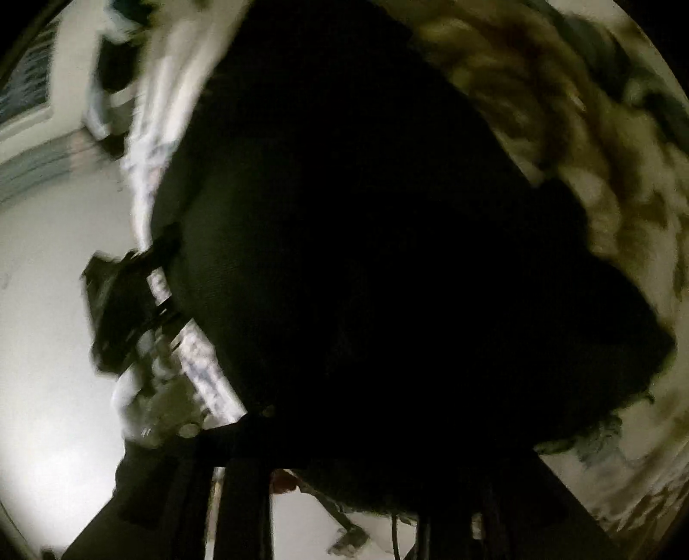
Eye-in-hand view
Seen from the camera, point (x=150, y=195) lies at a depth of 45.7 cm.
